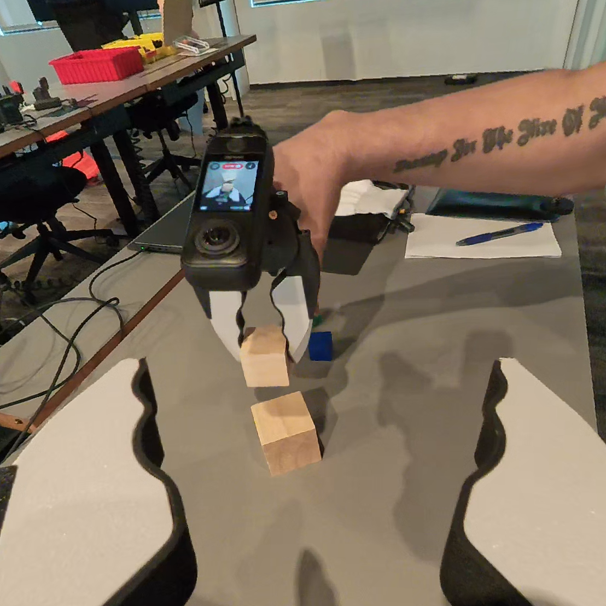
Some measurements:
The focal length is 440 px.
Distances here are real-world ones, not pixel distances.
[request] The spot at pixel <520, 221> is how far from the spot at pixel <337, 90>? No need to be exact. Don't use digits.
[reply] one hundred ninety-six inches
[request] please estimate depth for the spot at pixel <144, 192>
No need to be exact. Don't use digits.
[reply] one hundred fourteen inches
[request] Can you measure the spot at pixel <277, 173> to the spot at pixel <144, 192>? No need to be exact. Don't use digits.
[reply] one hundred eight inches
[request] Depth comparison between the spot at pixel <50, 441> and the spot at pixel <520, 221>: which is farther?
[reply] the spot at pixel <520, 221>
